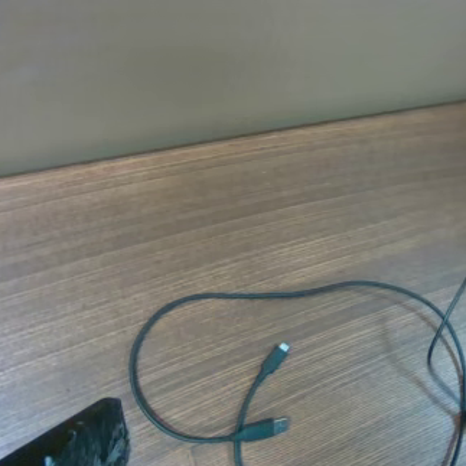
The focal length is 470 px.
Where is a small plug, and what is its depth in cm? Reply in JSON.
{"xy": [267, 427], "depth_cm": 38.2}
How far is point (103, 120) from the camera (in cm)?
42.6
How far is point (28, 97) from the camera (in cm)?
37.3
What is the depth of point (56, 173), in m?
0.438
